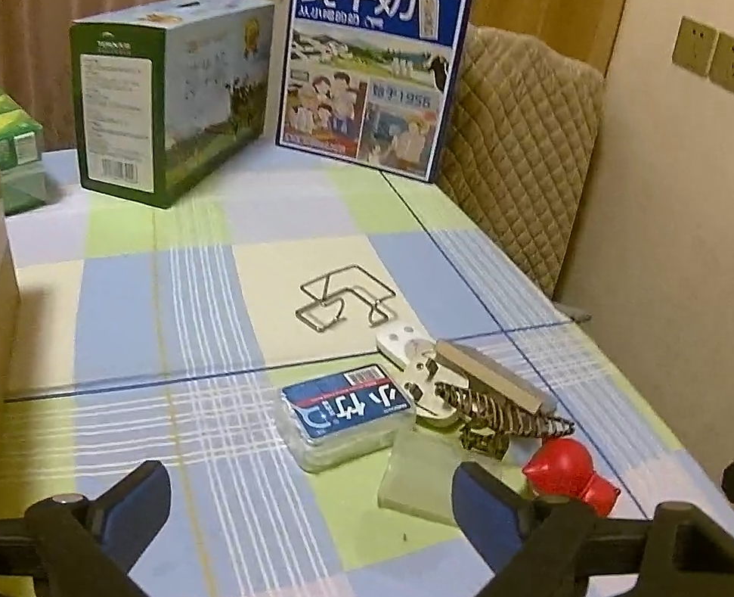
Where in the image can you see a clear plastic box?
(420, 480)

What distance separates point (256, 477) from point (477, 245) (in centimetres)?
39.2

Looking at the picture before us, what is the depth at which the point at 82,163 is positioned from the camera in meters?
0.579

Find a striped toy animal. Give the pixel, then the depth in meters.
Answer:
(494, 418), 0.374 meters

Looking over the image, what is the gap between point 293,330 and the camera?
1.521 feet

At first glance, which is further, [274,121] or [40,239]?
[274,121]

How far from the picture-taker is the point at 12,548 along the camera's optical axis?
0.078 meters

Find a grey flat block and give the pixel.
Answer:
(490, 374)

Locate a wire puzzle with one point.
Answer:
[338,296]

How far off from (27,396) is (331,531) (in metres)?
0.237

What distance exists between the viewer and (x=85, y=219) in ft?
1.800

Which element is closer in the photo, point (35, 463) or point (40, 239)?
point (35, 463)

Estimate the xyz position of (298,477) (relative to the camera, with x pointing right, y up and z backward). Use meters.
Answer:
(-0.043, -0.114, -0.347)

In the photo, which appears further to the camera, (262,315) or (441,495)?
(262,315)

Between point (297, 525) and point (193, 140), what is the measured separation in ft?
1.484

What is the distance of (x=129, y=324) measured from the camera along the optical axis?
1.416 ft

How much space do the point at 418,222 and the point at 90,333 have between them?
38.7 centimetres

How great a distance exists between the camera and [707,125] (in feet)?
2.628

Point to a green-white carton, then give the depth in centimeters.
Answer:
[169, 94], 51.8 centimeters

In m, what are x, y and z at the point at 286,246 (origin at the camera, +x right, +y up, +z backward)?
(-0.081, 0.053, -0.564)

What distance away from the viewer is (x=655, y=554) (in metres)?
0.075

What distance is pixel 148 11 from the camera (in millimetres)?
536

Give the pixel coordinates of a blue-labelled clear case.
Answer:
(347, 414)
